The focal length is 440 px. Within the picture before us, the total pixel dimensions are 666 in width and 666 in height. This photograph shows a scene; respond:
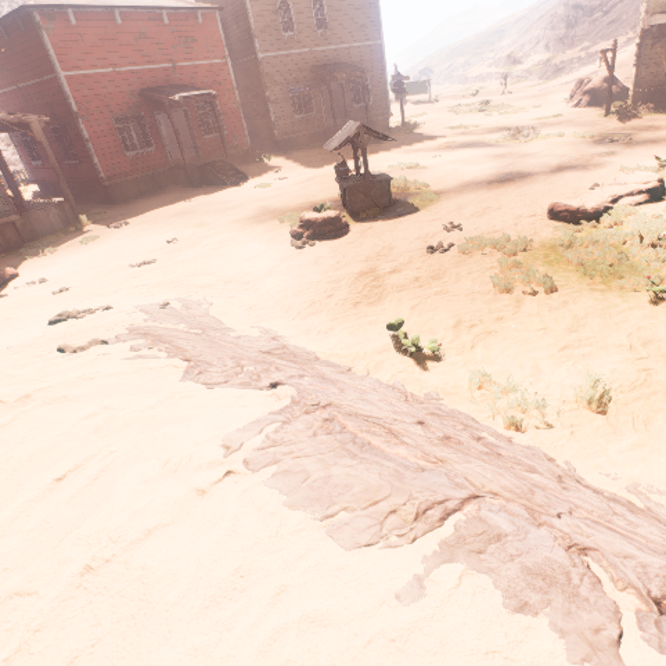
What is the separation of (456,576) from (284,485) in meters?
0.61

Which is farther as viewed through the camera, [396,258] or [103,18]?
[103,18]

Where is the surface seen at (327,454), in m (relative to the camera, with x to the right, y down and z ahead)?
(-0.01, 0.46, 1.72)

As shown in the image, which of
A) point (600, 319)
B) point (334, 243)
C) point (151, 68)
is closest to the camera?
point (600, 319)

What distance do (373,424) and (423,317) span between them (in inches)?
195

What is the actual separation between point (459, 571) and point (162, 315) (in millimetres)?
6011

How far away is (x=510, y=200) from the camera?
37.9 ft

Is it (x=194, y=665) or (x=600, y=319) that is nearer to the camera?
(x=194, y=665)

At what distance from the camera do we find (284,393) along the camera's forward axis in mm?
2520

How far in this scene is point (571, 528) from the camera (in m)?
1.44

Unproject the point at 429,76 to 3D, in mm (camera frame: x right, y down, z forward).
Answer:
(16332, -42628, 71284)

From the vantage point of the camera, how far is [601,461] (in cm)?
398

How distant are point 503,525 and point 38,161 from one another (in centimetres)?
2739

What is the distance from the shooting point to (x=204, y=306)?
26.5ft

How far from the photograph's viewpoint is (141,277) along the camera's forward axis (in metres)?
10.3

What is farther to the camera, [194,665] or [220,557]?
[220,557]

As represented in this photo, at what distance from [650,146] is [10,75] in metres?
25.8

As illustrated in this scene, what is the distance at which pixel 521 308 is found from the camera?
6662 millimetres

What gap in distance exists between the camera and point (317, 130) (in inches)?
1018

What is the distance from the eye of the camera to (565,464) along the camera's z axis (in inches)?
153

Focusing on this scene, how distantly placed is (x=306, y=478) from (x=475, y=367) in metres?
4.51

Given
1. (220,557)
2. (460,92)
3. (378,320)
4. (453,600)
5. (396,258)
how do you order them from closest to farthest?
1. (453,600)
2. (220,557)
3. (378,320)
4. (396,258)
5. (460,92)

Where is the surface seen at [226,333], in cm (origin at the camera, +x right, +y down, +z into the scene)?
(-152, -1, 662)
